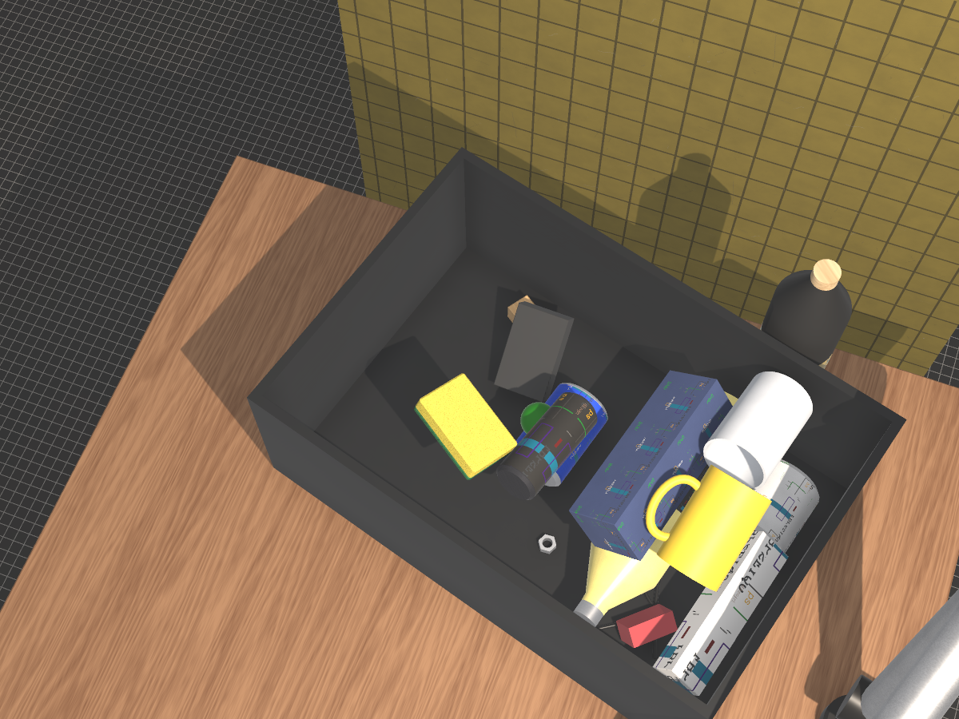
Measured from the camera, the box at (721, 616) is 1.58m away.
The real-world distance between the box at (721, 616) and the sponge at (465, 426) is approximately 0.35m.
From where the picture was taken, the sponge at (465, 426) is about 1.62m away.
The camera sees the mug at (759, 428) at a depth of 1.57m.
